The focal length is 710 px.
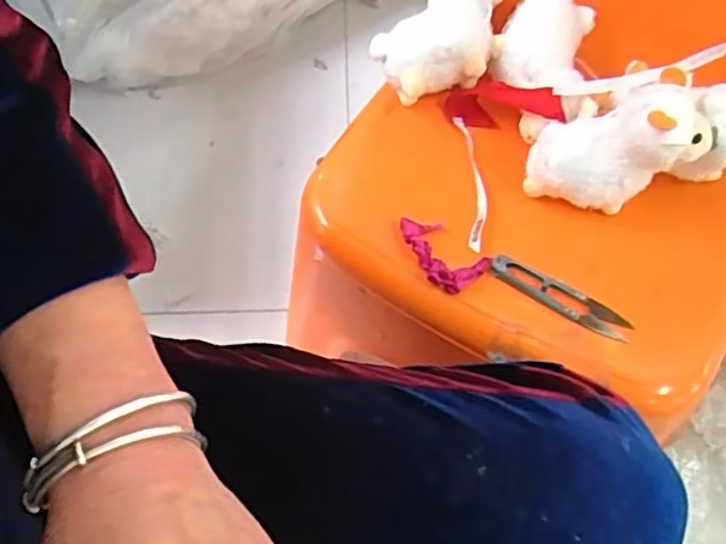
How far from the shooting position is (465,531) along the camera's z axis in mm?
298

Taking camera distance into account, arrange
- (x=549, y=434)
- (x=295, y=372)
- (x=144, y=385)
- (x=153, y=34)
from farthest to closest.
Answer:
(x=153, y=34) > (x=295, y=372) > (x=549, y=434) > (x=144, y=385)

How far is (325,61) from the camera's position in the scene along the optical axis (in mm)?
1019

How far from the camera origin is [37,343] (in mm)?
260

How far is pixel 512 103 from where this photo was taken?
0.567 m

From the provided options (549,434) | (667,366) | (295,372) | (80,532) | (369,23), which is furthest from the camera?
(369,23)

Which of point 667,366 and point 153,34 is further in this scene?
point 153,34

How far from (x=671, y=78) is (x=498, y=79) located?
0.435 feet

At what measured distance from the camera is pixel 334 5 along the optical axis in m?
1.030

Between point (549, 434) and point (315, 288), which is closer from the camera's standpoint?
point (549, 434)

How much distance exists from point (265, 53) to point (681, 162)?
66.3cm

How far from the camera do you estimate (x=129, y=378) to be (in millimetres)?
263

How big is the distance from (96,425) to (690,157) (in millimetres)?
424

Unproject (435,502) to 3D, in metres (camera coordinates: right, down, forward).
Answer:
(0.031, 0.098, 0.302)

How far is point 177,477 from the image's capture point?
0.822 ft

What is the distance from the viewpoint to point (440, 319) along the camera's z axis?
0.495 m

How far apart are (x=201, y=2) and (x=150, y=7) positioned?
7.5 cm

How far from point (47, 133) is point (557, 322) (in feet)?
1.118

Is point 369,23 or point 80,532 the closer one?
point 80,532

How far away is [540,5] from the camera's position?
1.892 feet

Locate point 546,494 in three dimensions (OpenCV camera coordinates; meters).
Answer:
(0.077, 0.093, 0.296)

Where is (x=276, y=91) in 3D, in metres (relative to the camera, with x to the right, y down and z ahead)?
(-0.124, -0.258, 1.013)

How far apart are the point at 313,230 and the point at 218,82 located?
0.539 meters
